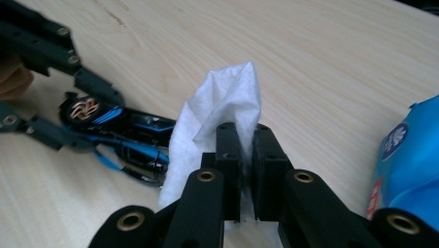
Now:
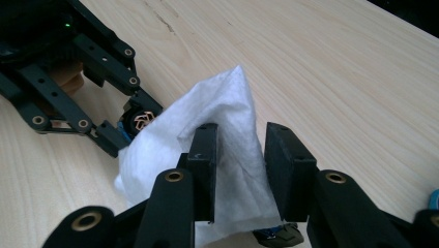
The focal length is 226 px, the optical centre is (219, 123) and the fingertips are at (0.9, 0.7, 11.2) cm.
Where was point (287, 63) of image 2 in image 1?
[238, 39]
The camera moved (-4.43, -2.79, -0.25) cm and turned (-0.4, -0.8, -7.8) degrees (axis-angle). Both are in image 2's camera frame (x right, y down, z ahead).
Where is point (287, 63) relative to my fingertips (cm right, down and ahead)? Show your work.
Same point in image 1: (238, 39)
Lens distortion: small
Corrected for the turn = (238, 39) rotated by (0.4, 0.8, 7.8) degrees = (253, 41)
Shift in x = 253 - 287 = -34 px
Pixels from centre = 253 - 219 = 34 px
Depth = (focal length * move right - pixels from centre * move ahead) / shift = (226 * (-4.43) - 34 * (-0.25)) / (-34) = (-1001.18 - (-8.5)) / (-34) = -992.68 / (-34) = 29.2 cm
Right of the camera = (x - centre x) * depth / focal length = (287 - 219) * 29.2 / 226 = 8.8 cm
Down from the camera = (y - centre y) * depth / focal length = (63 - 123) * 29.2 / 226 = -7.8 cm
Offset = (right, down, depth) - fingertips = (8.8, -7.8, 29.2) - (0.9, 0.7, 11.2) = (7.9, -8.5, 18.0) cm
Is that point where the fingertips would close? no
